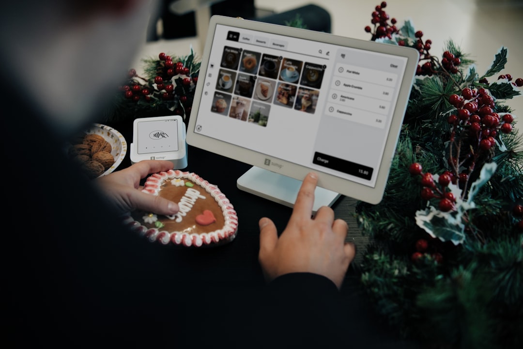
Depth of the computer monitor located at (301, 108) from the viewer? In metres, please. I'd say 0.784 m.
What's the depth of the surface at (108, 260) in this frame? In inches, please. Around 21.5 in.
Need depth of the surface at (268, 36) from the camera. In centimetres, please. Approximately 79.8 cm.
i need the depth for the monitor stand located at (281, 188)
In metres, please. It's roughly 0.842 m from the lens.
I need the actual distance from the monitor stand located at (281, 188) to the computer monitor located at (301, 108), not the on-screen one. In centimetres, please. Just about 13.5 cm.
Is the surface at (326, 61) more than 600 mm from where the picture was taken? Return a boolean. True
